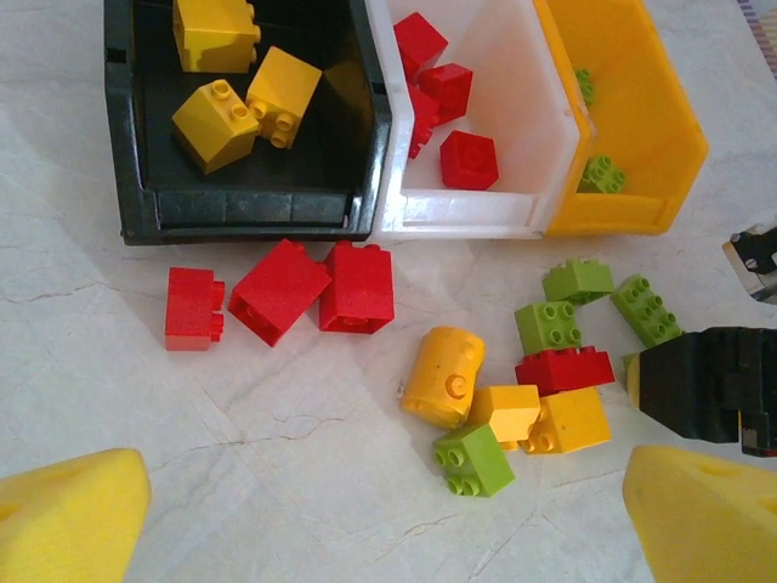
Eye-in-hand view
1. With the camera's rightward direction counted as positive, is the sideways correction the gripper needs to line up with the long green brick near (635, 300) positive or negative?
positive
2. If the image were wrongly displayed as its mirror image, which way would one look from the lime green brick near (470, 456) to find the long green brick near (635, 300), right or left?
left
